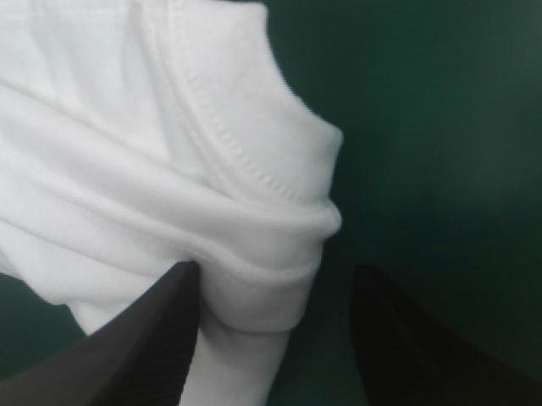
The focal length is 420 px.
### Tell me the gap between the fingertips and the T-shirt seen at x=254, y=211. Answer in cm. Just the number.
2.9

